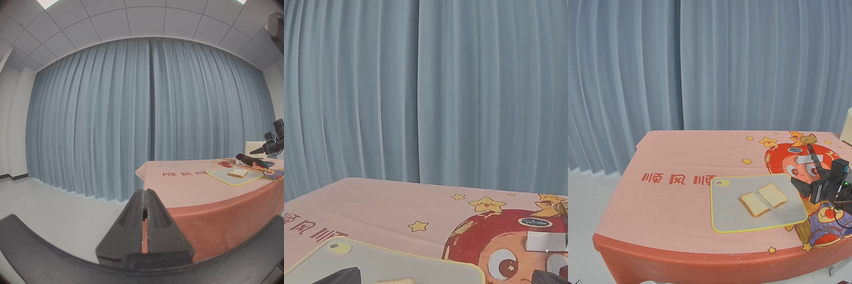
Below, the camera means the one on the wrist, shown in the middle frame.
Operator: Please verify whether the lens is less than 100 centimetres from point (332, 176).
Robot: No.
